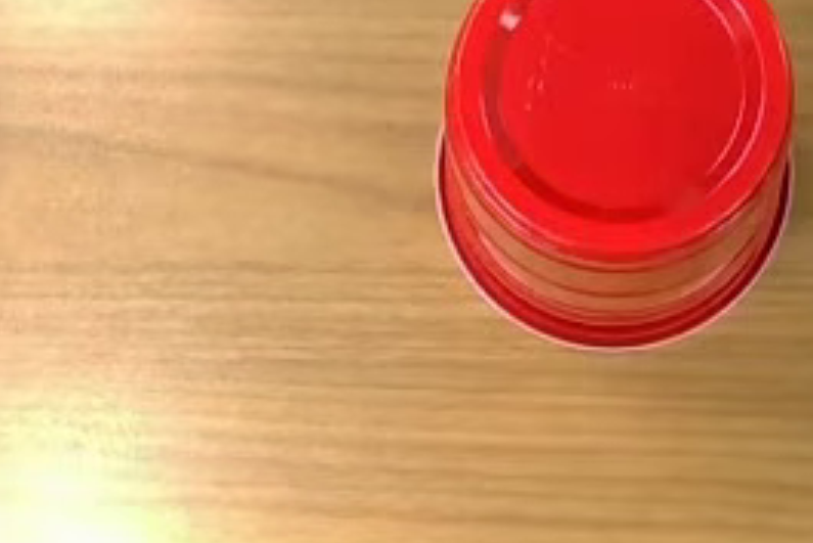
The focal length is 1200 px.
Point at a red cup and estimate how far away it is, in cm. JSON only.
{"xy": [615, 173], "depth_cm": 21.4}
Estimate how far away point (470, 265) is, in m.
0.321
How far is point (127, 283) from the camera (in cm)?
32.7
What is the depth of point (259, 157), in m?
0.330
